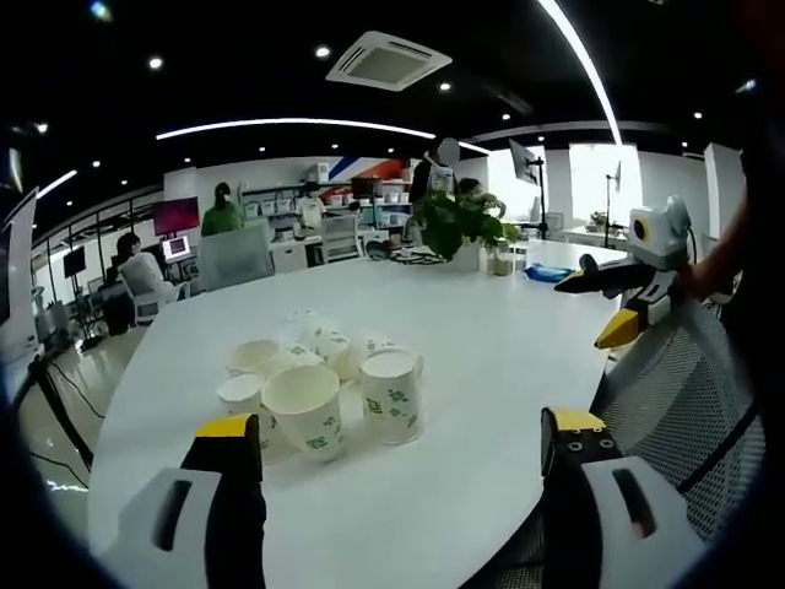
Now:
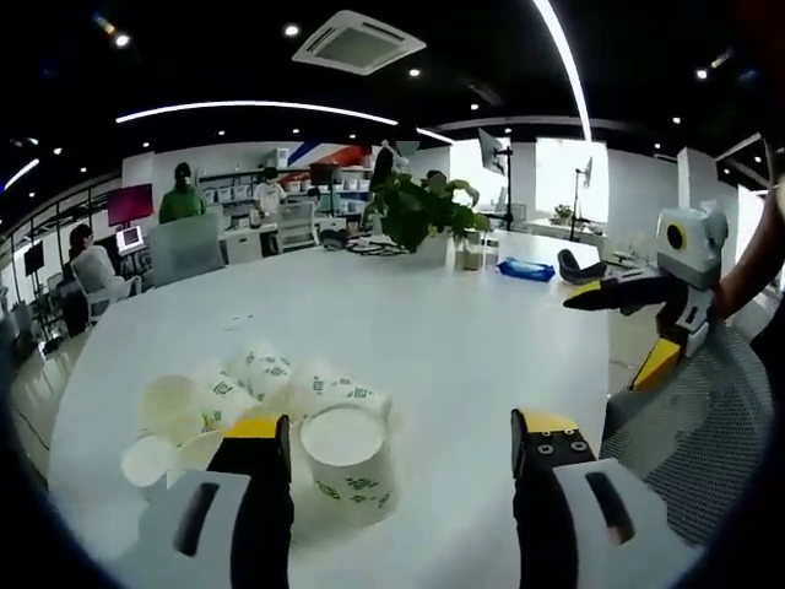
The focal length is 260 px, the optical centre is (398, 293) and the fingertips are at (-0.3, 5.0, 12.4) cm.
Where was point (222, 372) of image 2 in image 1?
[296, 340]
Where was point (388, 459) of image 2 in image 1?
[418, 392]
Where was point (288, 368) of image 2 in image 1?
[347, 339]
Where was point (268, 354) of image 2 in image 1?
[332, 329]
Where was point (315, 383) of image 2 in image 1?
[369, 345]
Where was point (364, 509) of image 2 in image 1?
[397, 426]
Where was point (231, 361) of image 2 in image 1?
[302, 334]
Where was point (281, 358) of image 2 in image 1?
[342, 333]
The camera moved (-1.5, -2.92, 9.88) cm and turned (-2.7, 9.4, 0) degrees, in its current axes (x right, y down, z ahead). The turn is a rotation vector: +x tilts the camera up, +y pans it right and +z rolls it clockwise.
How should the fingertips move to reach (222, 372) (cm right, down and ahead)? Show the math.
In image 1: (296, 340)
Lens distortion: too large to triangulate
Estimated depth ≈ 21.0 cm
Right of the camera ≈ -17.8 cm
Down from the camera ≈ 7.9 cm
From the fingertips = (right, down, depth) − fingertips = (-17.8, 7.9, 21.0) − (-0.3, 5.0, 12.4) = (-17.5, 2.9, 8.6) cm
If I closed now, would that point be between the fingertips? no
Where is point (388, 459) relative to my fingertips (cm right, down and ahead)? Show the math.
In image 1: (418, 392)
Lens distortion: too large to triangulate
Estimated depth ≈ 13.8 cm
Right of the camera ≈ -0.7 cm
Down from the camera ≈ 10.3 cm
From the fingertips = (right, down, depth) − fingertips = (-0.7, 10.3, 13.8) − (-0.3, 5.0, 12.4) = (-0.4, 5.3, 1.4) cm
If I closed now, would that point be between the fingertips? no
